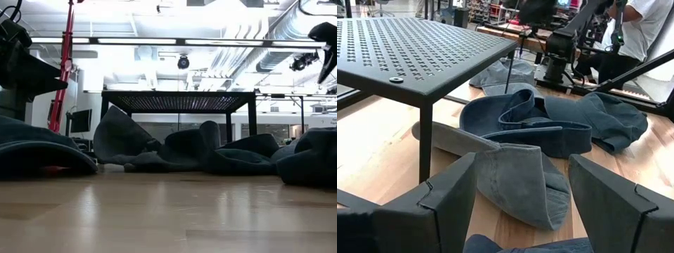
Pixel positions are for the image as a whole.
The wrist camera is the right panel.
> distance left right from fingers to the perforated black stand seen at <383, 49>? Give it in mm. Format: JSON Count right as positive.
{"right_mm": -142}
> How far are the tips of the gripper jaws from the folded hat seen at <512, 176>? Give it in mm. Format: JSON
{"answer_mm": 146}
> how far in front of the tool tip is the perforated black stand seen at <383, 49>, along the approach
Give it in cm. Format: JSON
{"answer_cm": 16.3}
